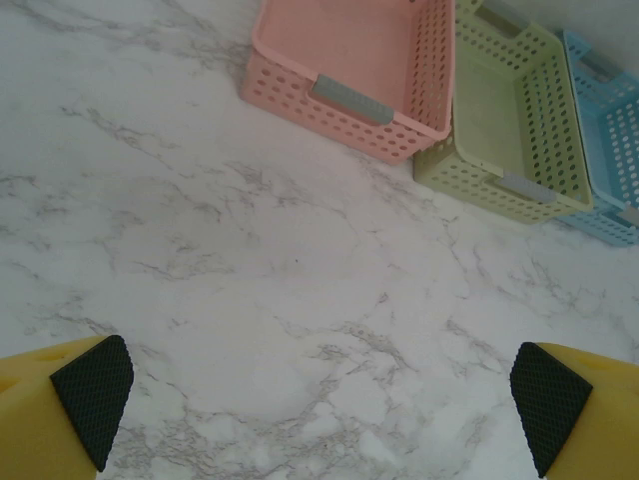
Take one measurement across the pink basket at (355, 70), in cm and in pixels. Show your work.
True size ≈ 22.1 cm
Opposite edges: (245, 82), (452, 82)
Apparent size = 452 - 245 = 207 px
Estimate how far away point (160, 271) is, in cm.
31.4
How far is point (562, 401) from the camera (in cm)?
7.7
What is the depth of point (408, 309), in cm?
40.1
